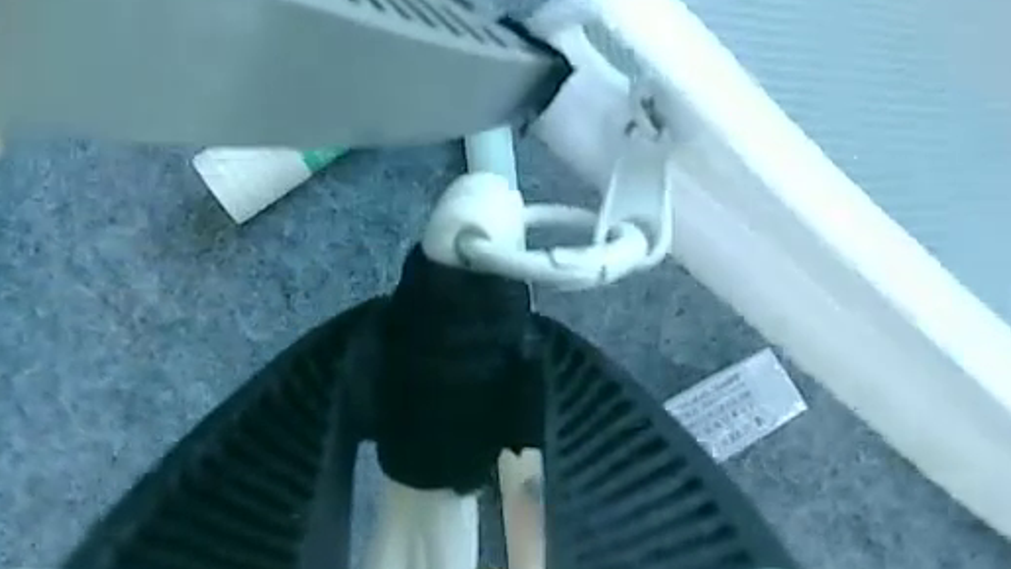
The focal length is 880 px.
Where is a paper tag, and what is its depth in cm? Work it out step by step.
Position in the image: (733, 405)
Edges: (716, 374), (757, 440)
Size in pixels = √((757 − 716)² + (440 − 374)²) = 78 px
Physical size ≈ 1.6 cm
Distance from the camera = focal length × physical size ÷ size in pixels = 880 × 1.6 ÷ 78 = 18.1 cm
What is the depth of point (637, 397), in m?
0.105
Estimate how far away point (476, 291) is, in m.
0.113
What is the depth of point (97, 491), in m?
0.195
